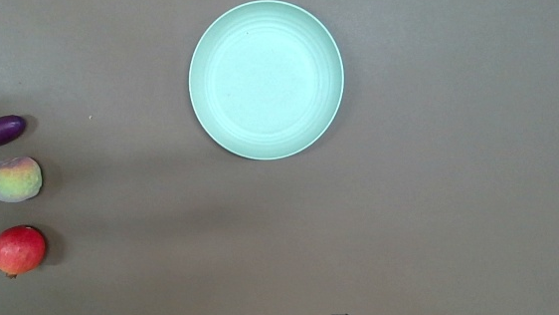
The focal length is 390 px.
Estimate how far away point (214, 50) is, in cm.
56.0
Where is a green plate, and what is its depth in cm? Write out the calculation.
Location: (266, 79)
Edge pixels: (266, 0), (266, 159)
Size in the image = 159 - 0 = 159 px
Physical size ≈ 22.5 cm
Distance from the camera = focal length * physical size / size in the image = 390 * 22.5 / 159 = 55.2 cm
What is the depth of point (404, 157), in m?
0.589
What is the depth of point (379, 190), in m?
0.603
